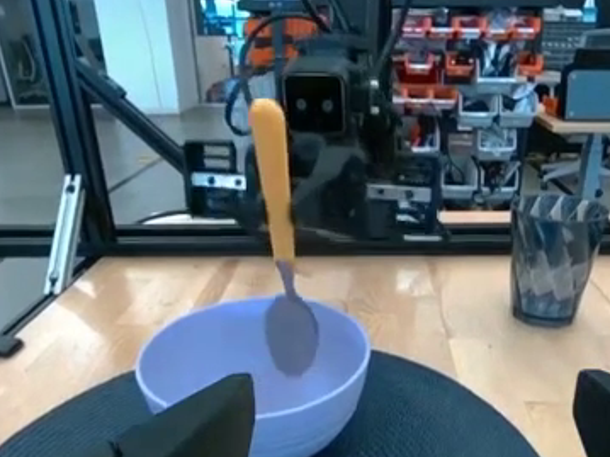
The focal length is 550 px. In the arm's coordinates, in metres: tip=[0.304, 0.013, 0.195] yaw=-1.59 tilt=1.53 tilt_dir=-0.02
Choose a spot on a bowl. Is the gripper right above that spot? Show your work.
Bowl: pixel (208, 347)
Going straight down, the gripper lands: below the image
Error right in the image ≈ -0.124 m
Error up in the image ≈ 0.266 m
Image right, in the arm's axes = (cos(yaw), sin(yaw)) = (cos(-1.59), sin(-1.59)) = (-0.019, -1.000)
Image up, in the arm's axes = (-sin(yaw), cos(yaw)) = (1.000, -0.019)
Move = error right × image right + error up × image up = -0.124 × (-0.019, -1.000) + 0.266 × (1.000, -0.019) = (0.268, 0.119) m
New position = tip + move = (0.304, 0.013) + (0.268, 0.119) = (0.572, 0.132) m
Length of the move = √(0.268² + 0.119²) = 0.293 m
Lined up (within 0.02 m)? 0.293 ≥ 0.02, so no
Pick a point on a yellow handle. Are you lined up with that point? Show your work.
Yellow handle: pixel (267, 118)
Going straight down, the gripper lands: below the image
Error right in the image ≈ -0.056 m
Error up in the image ≈ 0.199 m
Image right, in the arm's axes = (cos(yaw), sin(yaw)) = (cos(-1.59), sin(-1.59)) = (-0.019, -1.000)
Image up, in the arm's axes = (-sin(yaw), cos(yaw)) = (1.000, -0.019)
Move = error right × image right + error up × image up = -0.056 × (-0.019, -1.000) + 0.199 × (1.000, -0.019) = (0.200, 0.052) m
New position = tip + move = (0.304, 0.013) + (0.200, 0.052) = (0.504, 0.065) m
Length of the move = √(0.200² + 0.052²) = 0.207 m
Lined up (within 0.02 m)? 0.207 ≥ 0.02, so no
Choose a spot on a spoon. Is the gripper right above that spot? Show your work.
Spoon: pixel (291, 318)
Going straight down, the gripper lands: below the image
Error right in the image ≈ -0.064 m
Error up in the image ≈ 0.284 m
Image right, in the arm's axes = (cos(yaw), sin(yaw)) = (cos(-1.59), sin(-1.59)) = (-0.019, -1.000)
Image up, in the arm's axes = (-sin(yaw), cos(yaw)) = (1.000, -0.019)
Move = error right × image right + error up × image up = -0.064 × (-0.019, -1.000) + 0.284 × (1.000, -0.019) = (0.285, 0.059) m
New position = tip + move = (0.304, 0.013) + (0.285, 0.059) = (0.589, 0.072) m
Length of the move = √(0.285² + 0.059²) = 0.291 m
Lined up (within 0.02 m)? 0.291 ≥ 0.02, so no
